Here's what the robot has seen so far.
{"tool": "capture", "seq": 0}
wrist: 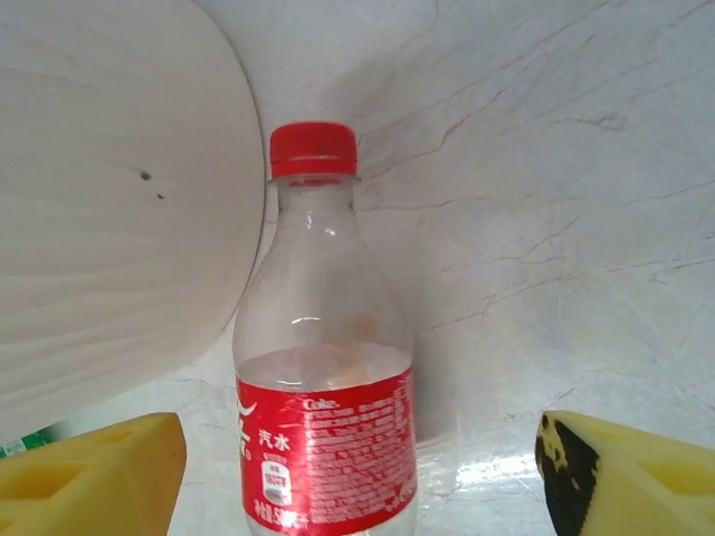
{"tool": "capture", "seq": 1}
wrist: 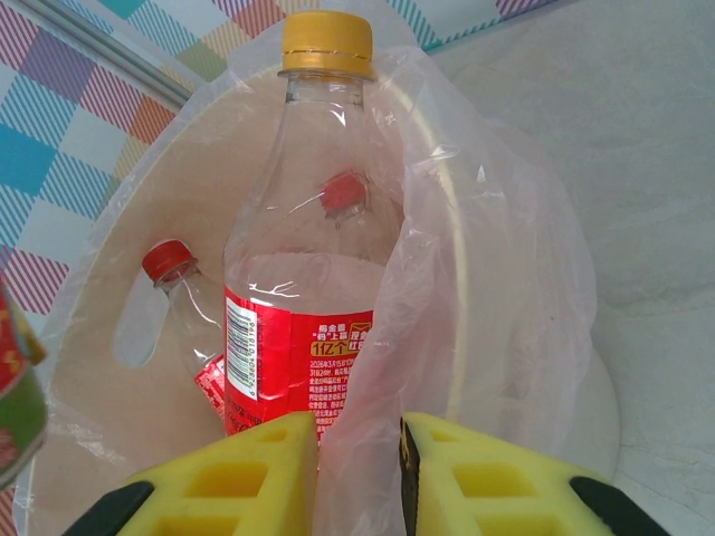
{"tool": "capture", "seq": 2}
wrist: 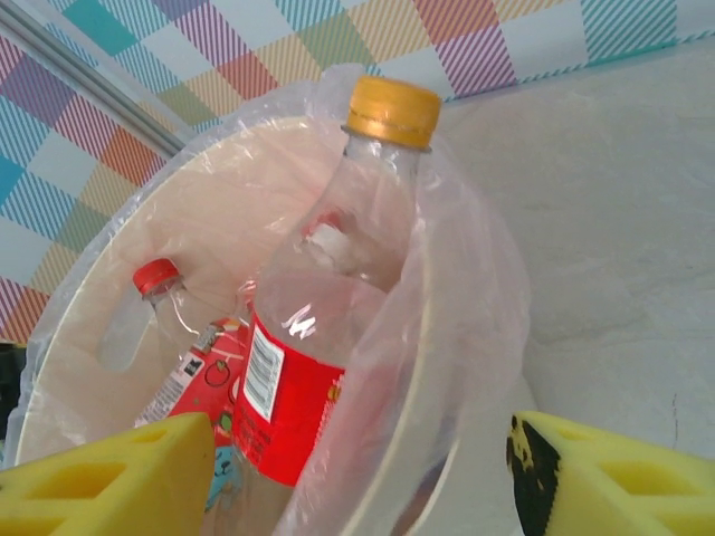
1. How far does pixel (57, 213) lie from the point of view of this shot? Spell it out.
seventy-six centimetres
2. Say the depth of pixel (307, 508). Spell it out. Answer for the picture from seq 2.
thirteen centimetres
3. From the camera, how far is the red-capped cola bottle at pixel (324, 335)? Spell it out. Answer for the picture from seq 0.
thirteen centimetres
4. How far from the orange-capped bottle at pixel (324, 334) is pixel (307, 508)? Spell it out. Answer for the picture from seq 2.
five centimetres
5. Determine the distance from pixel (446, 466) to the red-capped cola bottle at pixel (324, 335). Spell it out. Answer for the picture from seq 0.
nine centimetres
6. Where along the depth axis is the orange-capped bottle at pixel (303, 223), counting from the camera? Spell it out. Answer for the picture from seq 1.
fourteen centimetres
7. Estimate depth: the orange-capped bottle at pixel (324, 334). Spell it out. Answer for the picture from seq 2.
fifteen centimetres
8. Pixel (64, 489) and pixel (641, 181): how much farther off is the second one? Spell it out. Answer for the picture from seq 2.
thirty-six centimetres
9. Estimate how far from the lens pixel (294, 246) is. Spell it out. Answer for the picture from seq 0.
fourteen centimetres
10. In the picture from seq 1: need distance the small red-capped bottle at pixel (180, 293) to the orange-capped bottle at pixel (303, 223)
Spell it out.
eighteen centimetres
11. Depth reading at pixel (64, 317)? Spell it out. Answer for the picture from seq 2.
twenty-eight centimetres
